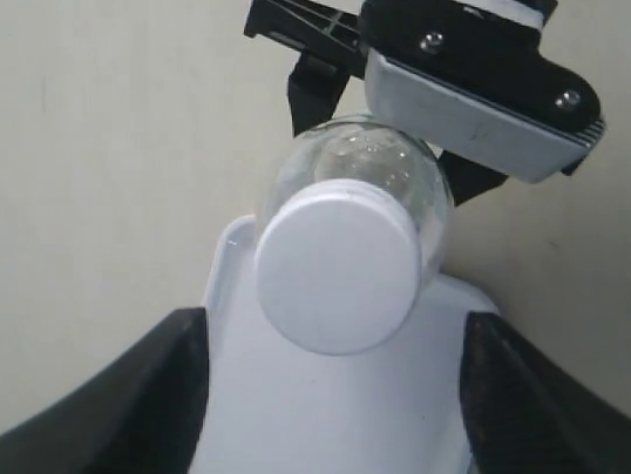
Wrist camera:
Operator: Identify whichever of point (337, 188) and point (477, 201) lies farther from the camera. Reply in plain English.
Robot: That's point (477, 201).
Operator: Determine the distance from point (155, 390) to point (337, 188). (in meters) Reply in plain English.
Robot: Best guess: 0.061 meters.
Operator: Point (465, 370) — depth (meters)? Reply in plain English.
Robot: 0.118 meters.
Operator: Looking from the camera, how much further away is point (536, 61) than point (517, 428) (meters)? Reply in plain English.
Robot: Looks like 0.074 meters.
Operator: Quick one: depth of point (462, 89) (meters)? Reply in plain English.
Robot: I'd estimate 0.163 meters.
